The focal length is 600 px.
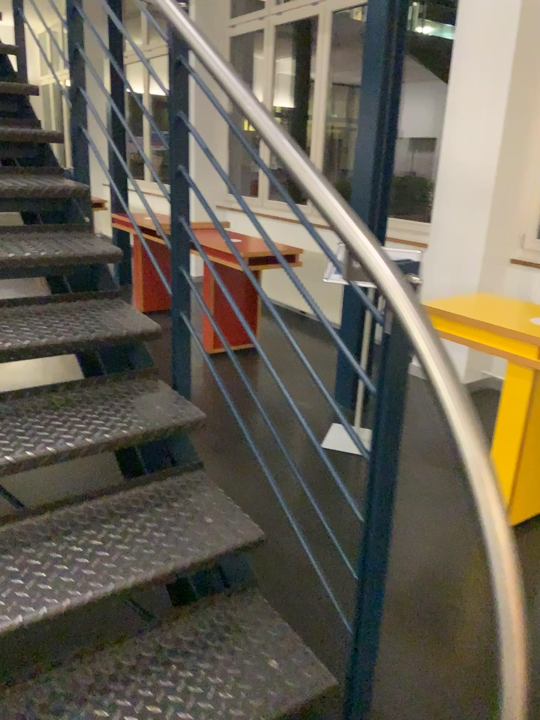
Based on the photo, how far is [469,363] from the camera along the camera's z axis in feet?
14.0

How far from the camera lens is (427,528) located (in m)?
2.55

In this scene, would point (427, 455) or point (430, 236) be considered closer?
point (427, 455)

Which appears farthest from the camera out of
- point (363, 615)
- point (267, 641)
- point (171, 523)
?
point (171, 523)

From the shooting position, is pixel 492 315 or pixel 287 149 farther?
pixel 492 315

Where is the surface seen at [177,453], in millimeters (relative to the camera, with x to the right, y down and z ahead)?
(-253, 278, 1652)

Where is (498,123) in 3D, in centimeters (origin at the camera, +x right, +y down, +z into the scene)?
(138, -138, 361)

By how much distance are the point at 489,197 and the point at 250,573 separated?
9.98 ft

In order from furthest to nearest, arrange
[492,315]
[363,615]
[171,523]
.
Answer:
[492,315] → [171,523] → [363,615]

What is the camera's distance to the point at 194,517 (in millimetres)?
1424

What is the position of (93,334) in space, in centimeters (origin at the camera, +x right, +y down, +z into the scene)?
(-49, -5, 168)

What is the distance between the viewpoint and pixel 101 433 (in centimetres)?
145

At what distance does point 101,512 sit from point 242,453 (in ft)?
5.81

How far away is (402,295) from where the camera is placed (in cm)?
91

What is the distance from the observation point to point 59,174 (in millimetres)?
2229

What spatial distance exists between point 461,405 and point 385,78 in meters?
2.89

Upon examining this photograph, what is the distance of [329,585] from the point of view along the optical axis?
2133 mm

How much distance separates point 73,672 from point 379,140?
2.94 metres

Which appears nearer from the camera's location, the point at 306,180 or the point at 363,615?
the point at 306,180

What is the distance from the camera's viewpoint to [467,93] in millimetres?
3705

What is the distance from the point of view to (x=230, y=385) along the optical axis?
4.04 meters

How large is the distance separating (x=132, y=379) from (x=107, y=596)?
1.93 feet

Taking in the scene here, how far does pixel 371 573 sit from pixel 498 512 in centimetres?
52
